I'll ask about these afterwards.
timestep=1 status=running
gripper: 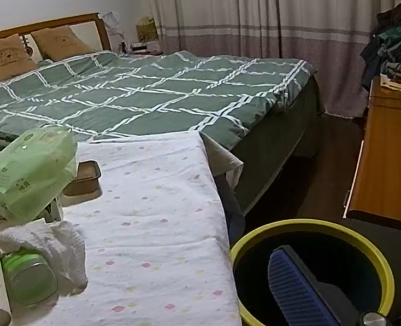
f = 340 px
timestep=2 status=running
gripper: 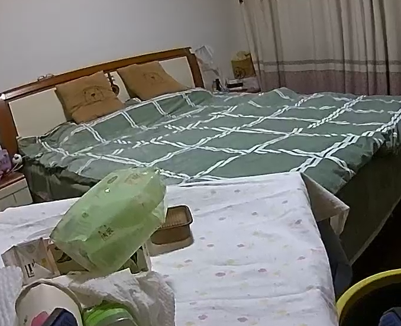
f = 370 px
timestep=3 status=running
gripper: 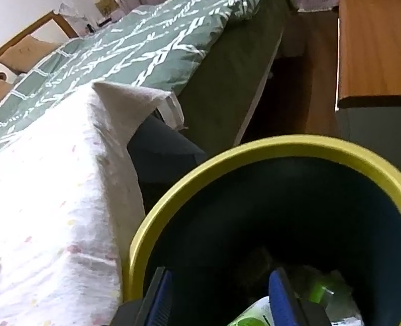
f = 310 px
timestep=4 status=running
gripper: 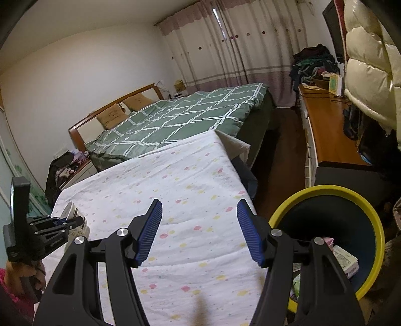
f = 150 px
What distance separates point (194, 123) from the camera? I'd say 1083 millimetres.
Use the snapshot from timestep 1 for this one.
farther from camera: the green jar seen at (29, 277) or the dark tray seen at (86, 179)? That's the dark tray.
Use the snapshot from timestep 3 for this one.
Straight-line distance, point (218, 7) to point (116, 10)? Approximately 2478 millimetres.
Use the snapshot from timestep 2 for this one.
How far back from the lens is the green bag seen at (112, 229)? 376 millimetres or so.
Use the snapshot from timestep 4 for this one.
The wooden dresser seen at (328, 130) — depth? 552 millimetres from the camera.
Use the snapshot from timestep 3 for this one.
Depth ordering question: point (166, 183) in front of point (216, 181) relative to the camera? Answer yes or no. No.
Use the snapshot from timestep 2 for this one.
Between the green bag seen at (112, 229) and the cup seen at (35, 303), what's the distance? Close to 123 millimetres.
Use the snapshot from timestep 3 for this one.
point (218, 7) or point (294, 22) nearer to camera Point (218, 7), it seems.
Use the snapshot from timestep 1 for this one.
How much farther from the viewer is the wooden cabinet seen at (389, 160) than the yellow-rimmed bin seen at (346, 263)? The wooden cabinet seen at (389, 160) is farther by 480 millimetres.
